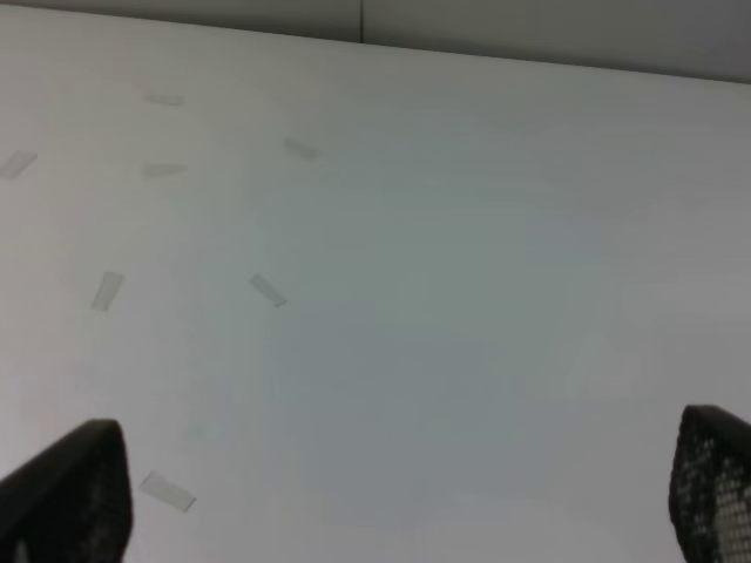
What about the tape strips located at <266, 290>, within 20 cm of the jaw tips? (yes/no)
No

